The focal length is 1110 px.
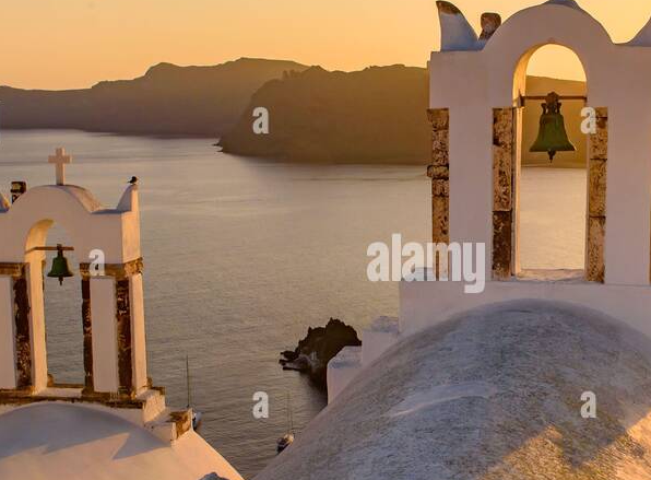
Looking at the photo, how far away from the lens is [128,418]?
11.1 metres

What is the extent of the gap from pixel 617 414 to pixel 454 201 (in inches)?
116

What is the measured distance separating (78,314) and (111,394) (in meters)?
49.9

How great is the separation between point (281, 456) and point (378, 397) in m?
0.67

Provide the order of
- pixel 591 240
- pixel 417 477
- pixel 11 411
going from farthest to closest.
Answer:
pixel 11 411, pixel 591 240, pixel 417 477

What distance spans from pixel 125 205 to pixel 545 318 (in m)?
5.55

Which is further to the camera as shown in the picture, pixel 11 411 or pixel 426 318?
pixel 11 411

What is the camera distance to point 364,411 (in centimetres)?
558

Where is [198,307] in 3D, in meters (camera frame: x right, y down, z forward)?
(-7.37, 3.98, 65.63)

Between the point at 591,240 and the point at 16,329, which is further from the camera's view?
the point at 16,329

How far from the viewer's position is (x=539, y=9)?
783cm

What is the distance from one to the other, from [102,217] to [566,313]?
5.29m

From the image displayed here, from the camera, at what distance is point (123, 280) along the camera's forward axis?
1119 cm

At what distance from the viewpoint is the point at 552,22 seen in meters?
7.85

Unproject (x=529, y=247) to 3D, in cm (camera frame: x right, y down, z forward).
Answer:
(1398, 50, 7549)

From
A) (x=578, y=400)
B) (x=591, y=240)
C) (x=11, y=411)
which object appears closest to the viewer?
(x=578, y=400)

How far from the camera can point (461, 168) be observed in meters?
8.18

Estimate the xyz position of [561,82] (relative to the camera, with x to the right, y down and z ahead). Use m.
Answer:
(2.12, -1.41, 9.90)

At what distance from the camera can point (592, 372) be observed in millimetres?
6089

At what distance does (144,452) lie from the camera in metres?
10.9

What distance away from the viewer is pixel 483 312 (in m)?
7.64

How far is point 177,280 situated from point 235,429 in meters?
29.6

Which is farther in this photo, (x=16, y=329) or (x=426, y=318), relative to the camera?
(x=16, y=329)
